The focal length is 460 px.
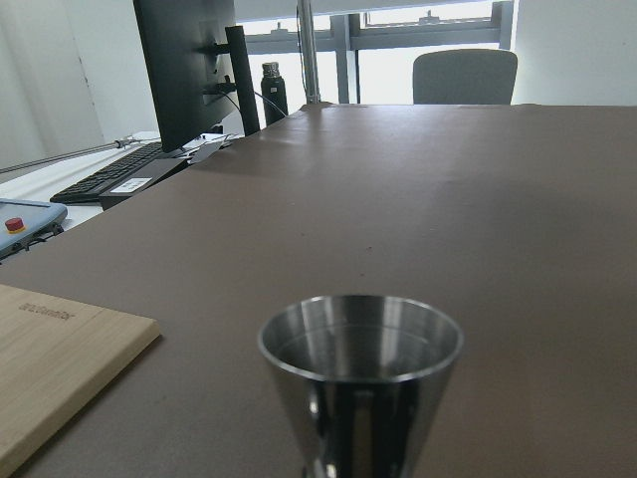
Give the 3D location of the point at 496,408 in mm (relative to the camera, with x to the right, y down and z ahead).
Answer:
(126, 119, 329)

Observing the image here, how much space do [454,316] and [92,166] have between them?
1.17 m

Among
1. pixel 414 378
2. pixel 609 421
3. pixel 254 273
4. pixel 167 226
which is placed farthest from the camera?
pixel 167 226

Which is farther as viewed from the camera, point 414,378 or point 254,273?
point 254,273

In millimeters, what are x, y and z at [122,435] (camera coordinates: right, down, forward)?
(-142, 140, 334)

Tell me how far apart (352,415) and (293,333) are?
39mm

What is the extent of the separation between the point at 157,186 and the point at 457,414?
658 mm

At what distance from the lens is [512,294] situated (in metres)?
0.45

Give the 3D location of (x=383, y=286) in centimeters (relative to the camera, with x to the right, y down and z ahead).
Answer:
(6.7, 4.6, 47.8)

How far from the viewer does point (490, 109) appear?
44.60 inches

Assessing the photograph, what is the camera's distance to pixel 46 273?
56.3 cm

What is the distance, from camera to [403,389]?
0.403 ft

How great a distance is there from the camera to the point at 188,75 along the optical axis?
0.95 meters

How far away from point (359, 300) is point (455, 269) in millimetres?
361

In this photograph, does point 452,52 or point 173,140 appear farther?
point 452,52

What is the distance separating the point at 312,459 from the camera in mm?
139

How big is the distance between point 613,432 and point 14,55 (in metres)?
2.64

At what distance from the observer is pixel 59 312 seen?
0.45m

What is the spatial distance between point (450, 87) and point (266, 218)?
1761 millimetres

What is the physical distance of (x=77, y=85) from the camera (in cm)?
213.3

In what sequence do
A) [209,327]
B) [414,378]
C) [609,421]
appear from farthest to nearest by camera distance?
[209,327] → [609,421] → [414,378]

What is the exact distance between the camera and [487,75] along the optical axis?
207.4 centimetres

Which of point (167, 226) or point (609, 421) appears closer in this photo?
point (609, 421)
